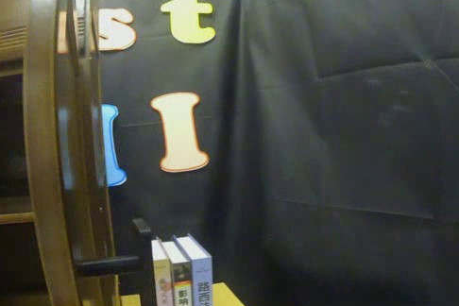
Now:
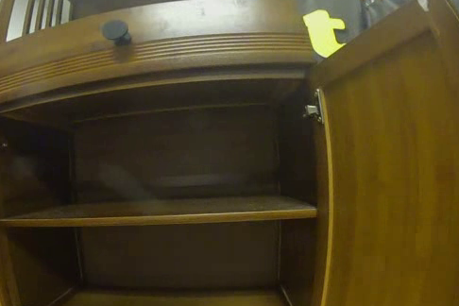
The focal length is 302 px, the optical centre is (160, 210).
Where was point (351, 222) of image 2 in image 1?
[88, 225]
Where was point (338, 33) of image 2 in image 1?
[203, 17]
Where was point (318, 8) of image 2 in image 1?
out of view
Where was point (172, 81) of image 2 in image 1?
out of view
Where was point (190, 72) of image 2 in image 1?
out of view
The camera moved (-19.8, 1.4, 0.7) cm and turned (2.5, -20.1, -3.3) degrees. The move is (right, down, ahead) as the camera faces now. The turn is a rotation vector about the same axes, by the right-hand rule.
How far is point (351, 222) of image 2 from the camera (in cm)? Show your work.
Match in image 1: (88, 225)
Lens distortion: too large to triangulate
Depth by eye ≈ 31.6 cm
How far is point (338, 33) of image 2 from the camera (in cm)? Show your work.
Match in image 1: (203, 17)
Lens distortion: too large to triangulate
Depth by eye ≈ 97.4 cm
